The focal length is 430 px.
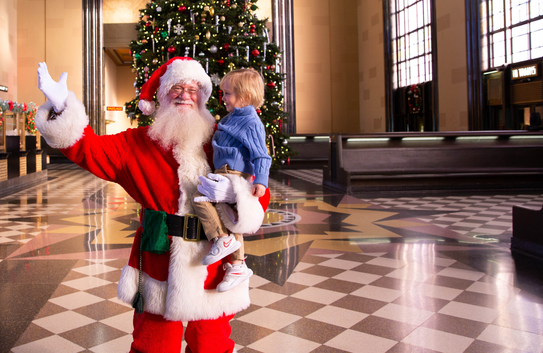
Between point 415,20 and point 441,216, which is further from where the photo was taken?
point 415,20

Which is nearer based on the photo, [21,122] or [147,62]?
[147,62]

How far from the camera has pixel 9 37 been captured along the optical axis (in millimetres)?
17141

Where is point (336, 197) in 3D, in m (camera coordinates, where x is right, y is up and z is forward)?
(1.24, -0.40, 8.17)

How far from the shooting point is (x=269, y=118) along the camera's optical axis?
866 centimetres

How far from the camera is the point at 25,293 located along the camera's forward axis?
312 cm

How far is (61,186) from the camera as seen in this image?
10.2 m

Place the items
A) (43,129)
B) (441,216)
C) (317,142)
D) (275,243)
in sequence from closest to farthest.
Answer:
(43,129)
(275,243)
(441,216)
(317,142)

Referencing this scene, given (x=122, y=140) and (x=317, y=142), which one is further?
(x=317, y=142)

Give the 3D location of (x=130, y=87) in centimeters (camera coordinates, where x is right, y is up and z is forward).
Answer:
(-893, 563, 2733)

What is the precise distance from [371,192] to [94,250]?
598 centimetres

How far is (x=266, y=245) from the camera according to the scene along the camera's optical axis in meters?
4.57

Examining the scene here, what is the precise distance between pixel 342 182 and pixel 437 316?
640cm

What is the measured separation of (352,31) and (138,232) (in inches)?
744

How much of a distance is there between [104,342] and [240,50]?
21.8 ft

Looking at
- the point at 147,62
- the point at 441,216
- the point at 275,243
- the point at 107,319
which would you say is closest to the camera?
the point at 107,319

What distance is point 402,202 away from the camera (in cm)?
758

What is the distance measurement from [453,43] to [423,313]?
12.9 meters

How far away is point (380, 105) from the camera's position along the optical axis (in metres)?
17.7

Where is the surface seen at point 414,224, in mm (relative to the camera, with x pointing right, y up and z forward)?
(1857, -618, 5617)

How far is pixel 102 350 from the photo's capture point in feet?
7.47

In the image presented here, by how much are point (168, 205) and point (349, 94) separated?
18.2 metres

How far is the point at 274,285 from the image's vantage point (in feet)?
10.9
